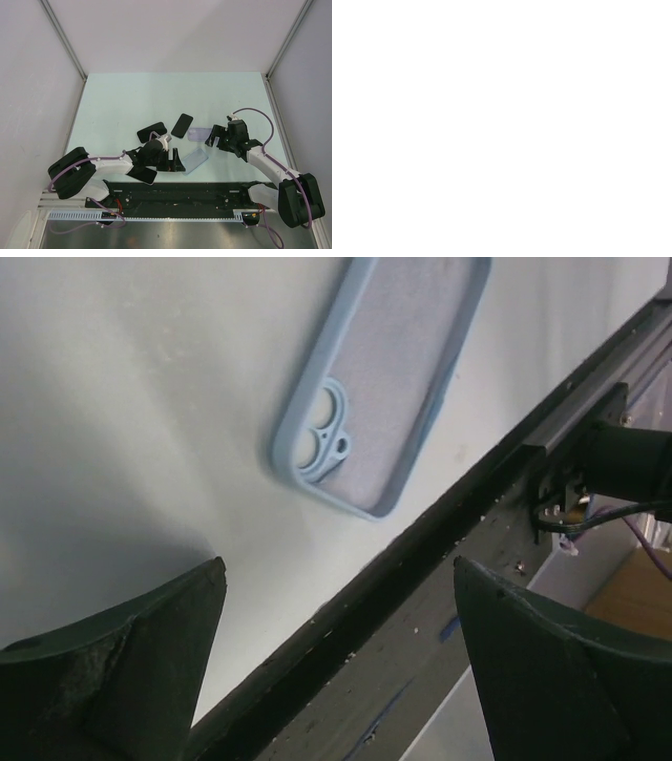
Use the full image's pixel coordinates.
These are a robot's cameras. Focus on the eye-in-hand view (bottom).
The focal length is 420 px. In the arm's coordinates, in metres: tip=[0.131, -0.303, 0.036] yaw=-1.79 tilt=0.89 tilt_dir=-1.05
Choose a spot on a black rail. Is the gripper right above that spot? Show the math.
Black rail: pixel (420, 573)
Where the gripper would land: (284, 532)
Error right in the picture ≈ 0.099 m
Error up in the picture ≈ -0.056 m
Picture right, in the arm's axes = (cos(yaw), sin(yaw)) = (cos(-1.79), sin(-1.79)) = (-0.217, -0.976)
Picture up, in the arm's axes = (-sin(yaw), cos(yaw)) = (0.976, -0.217)
Move = error right × picture right + error up × picture up = 0.099 × (-0.217, -0.976) + (-0.056) × (0.976, -0.217) = (-0.076, -0.084) m
Goal = tip + move = (0.131, -0.303) + (-0.076, -0.084) = (0.055, -0.387) m
Distance to move = √((-0.076)² + (-0.084)²) = 0.113 m
Lined up (within 0.02 m)? 0.113 ≥ 0.02, so no
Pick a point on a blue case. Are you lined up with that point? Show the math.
Blue case: pixel (383, 383)
Where the gripper would land: (284, 532)
Error right in the picture ≈ 0.057 m
Error up in the picture ≈ 0.057 m
Picture right, in the arm's axes = (cos(yaw), sin(yaw)) = (cos(-1.79), sin(-1.79)) = (-0.217, -0.976)
Picture up, in the arm's axes = (-sin(yaw), cos(yaw)) = (0.976, -0.217)
Move = error right × picture right + error up × picture up = 0.057 × (-0.217, -0.976) + 0.057 × (0.976, -0.217) = (0.043, -0.068) m
Goal = tip + move = (0.131, -0.303) + (0.043, -0.068) = (0.174, -0.371) m
Distance to move = √(0.043² + (-0.068)²) = 0.080 m
Lined up (within 0.02 m)? 0.080 ≥ 0.02, so no
